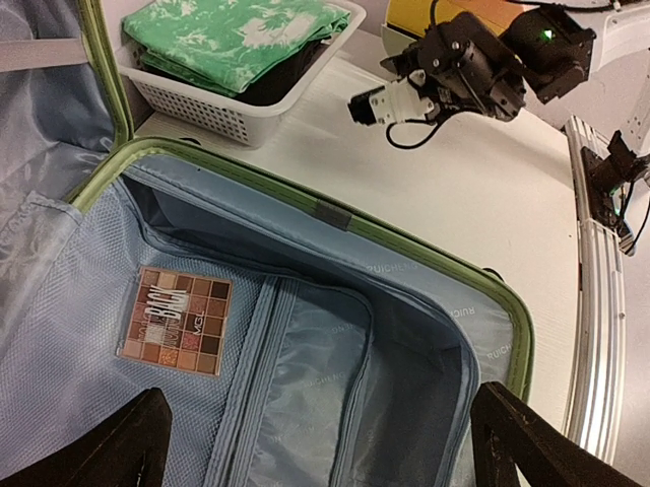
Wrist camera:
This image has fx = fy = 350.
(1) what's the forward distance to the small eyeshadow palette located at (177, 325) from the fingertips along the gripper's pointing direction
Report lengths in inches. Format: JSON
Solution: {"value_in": 7.4}
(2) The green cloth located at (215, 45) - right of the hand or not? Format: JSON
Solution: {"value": false}
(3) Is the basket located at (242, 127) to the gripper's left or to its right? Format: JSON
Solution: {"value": "left"}
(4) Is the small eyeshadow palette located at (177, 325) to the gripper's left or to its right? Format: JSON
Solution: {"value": "left"}
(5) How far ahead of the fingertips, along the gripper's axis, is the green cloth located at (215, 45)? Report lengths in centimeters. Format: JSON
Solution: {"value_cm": 38.7}
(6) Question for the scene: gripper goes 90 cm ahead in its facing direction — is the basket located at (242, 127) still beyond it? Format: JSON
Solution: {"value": false}
